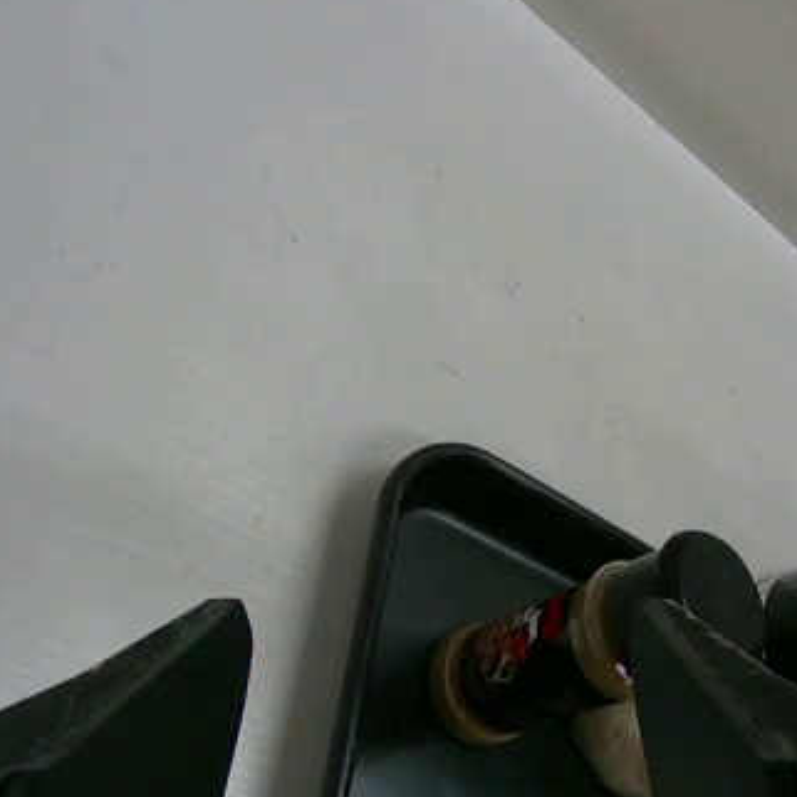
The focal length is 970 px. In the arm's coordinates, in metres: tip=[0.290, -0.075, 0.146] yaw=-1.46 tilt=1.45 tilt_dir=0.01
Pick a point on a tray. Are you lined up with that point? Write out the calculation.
Tray: pixel (471, 543)
Spot straight below the gripper: (101, 792)
Offset right in the image ~ 0.115 m
Offset up in the image ~ 0.107 m
Image right, in the arm's axes = (cos(yaw), sin(yaw)) = (cos(-1.46), sin(-1.46)) = (0.111, -0.994)
Image up, in the arm's axes = (-sin(yaw), cos(yaw)) = (0.994, 0.111)
Move = offset right * image right + offset up * image up = 0.115 * (0.111, -0.994) + 0.107 * (0.994, 0.111) = (0.119, -0.102) m
Target = tip + move = (0.290, -0.075) + (0.119, -0.102) = (0.409, -0.177) m
Length of the move = sqrt(0.119**2 + (-0.102)**2) = 0.157 m
Lined up (within 0.02 m)? 0.157 >= 0.02, so no
